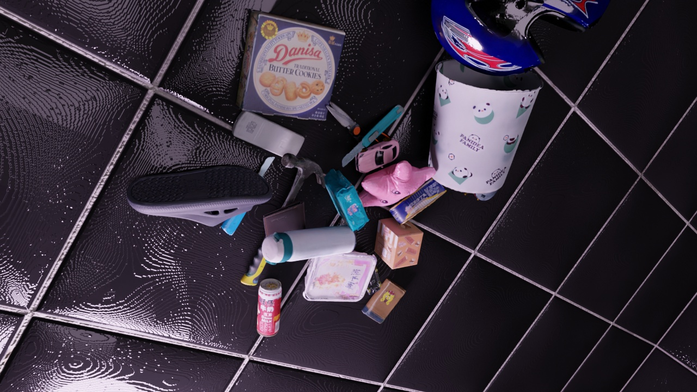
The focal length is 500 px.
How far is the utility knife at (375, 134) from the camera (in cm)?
109.8
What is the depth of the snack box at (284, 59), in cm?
96.8
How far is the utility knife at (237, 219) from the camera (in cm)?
105.7
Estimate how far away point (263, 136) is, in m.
1.008
